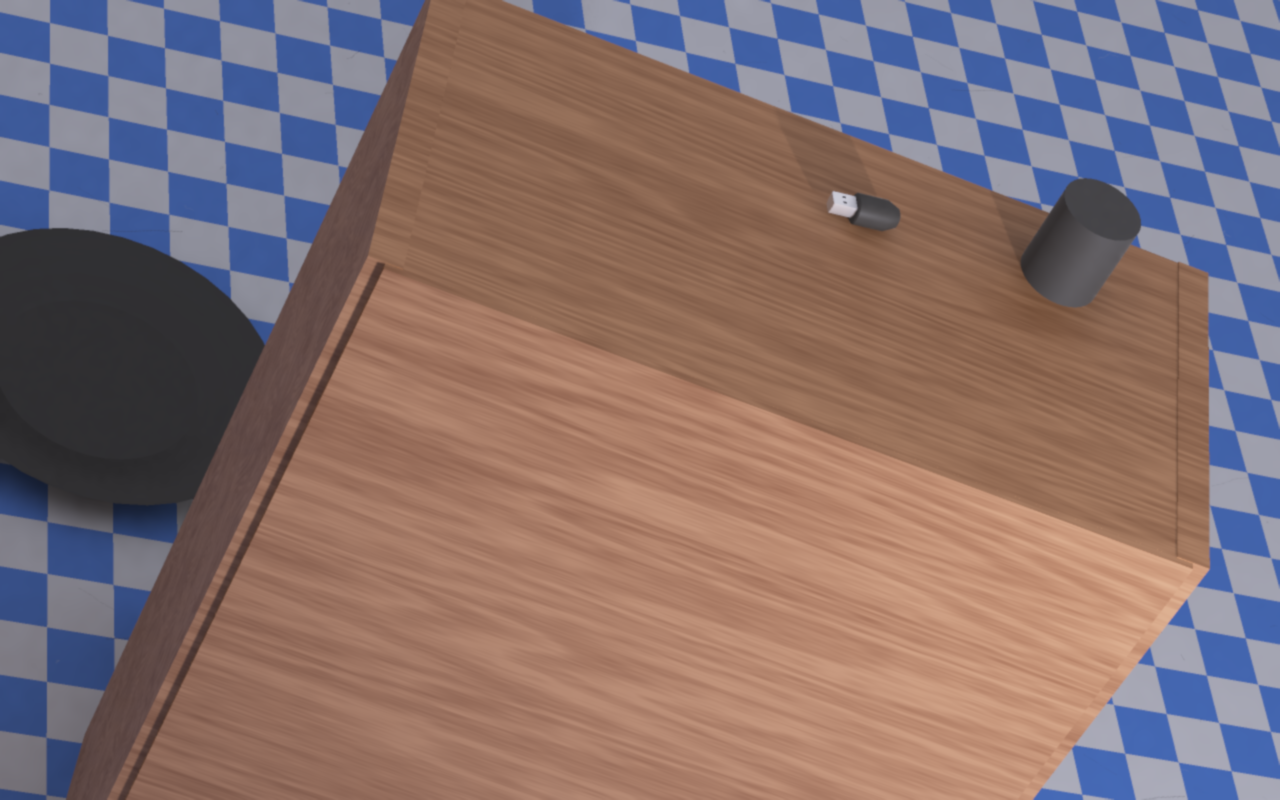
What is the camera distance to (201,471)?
227.0 centimetres

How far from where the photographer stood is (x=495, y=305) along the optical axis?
1.59m

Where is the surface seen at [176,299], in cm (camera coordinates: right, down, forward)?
(-29.5, -6.4, 236.2)

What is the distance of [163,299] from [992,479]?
0.86 m

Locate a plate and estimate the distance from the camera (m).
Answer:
[115,366], 2.315 m

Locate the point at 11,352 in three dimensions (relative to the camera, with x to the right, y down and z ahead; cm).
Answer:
(-38.7, -2.9, 228.9)

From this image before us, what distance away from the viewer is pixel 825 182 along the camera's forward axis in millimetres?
1729

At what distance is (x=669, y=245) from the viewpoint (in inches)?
65.23

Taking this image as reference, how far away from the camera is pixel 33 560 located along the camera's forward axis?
2.19m

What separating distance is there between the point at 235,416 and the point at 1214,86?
1.29 meters

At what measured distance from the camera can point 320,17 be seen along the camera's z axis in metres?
2.62

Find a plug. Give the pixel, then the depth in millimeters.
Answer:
(865, 210), 1708 millimeters

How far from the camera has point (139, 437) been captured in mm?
2283

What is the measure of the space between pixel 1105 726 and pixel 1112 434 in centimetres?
79.0

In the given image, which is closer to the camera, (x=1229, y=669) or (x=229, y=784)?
(x=229, y=784)

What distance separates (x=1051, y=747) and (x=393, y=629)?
0.31 m

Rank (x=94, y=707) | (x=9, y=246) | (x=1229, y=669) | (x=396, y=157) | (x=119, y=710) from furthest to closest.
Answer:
(x=1229, y=669)
(x=9, y=246)
(x=94, y=707)
(x=119, y=710)
(x=396, y=157)

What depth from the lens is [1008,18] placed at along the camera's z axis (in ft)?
9.65

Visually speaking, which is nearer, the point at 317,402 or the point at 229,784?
the point at 317,402
